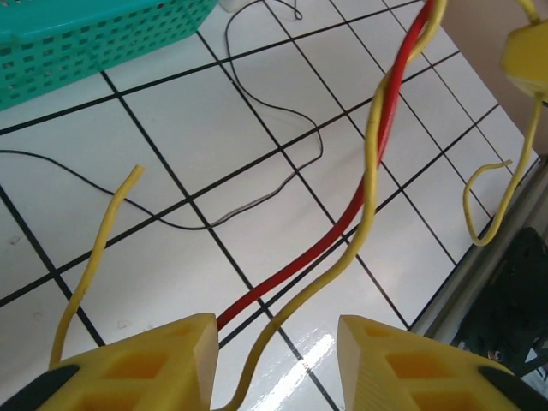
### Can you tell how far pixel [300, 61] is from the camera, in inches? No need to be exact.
14 inches

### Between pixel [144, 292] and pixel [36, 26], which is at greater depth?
pixel [144, 292]

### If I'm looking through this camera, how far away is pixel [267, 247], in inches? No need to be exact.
11 inches

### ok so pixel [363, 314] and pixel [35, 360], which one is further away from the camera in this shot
pixel [363, 314]

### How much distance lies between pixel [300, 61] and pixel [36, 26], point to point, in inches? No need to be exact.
10 inches

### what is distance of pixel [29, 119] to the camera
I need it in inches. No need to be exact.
9 inches

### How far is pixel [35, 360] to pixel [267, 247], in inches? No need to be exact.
6 inches

